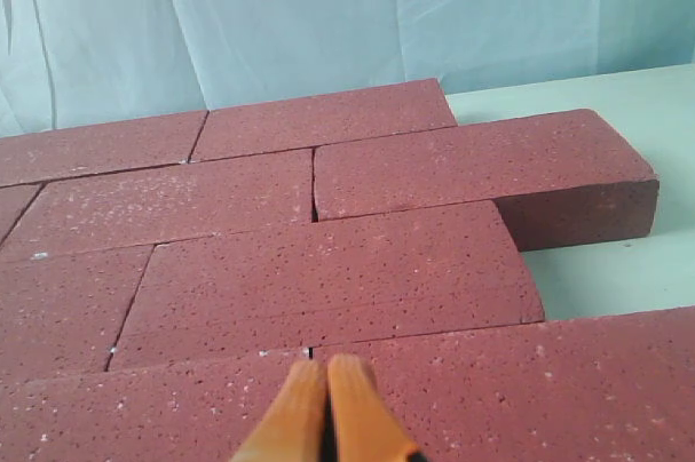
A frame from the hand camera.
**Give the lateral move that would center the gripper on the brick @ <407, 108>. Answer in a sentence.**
The left/right displacement of the brick @ <407, 108> relative to the tool tip is 7.5cm right.

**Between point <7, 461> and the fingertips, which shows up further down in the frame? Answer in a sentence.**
Point <7, 461> is further down in the frame.

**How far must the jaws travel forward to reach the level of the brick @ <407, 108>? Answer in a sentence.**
The axial distance from the jaws to the brick @ <407, 108> is 43.8cm.

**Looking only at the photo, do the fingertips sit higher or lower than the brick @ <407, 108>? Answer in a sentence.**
In the photo, the fingertips appear lower than the brick @ <407, 108>.

